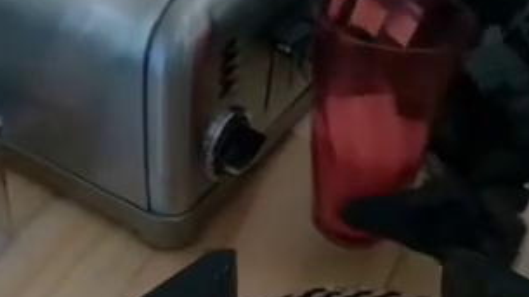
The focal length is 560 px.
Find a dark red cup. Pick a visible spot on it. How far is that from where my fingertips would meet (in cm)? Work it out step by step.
Where the fingertips would meet: at (350, 278), depth ≈ 11.0 cm
Dark red cup: at (380, 106), depth ≈ 31.6 cm
Forward = object depth − fingertip depth = 31.6 − 11.0 = 20.6 cm
Right of the fingertips ≈ 3.6 cm
Down from the fingertips ≈ -6.0 cm
Distance = √(forward² + right² + down²) = √(20.6² + 3.6² + (-6.0)²) = 21.8 cm
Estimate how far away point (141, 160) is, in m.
0.368
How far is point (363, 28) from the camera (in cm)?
33.9
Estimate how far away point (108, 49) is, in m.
0.328
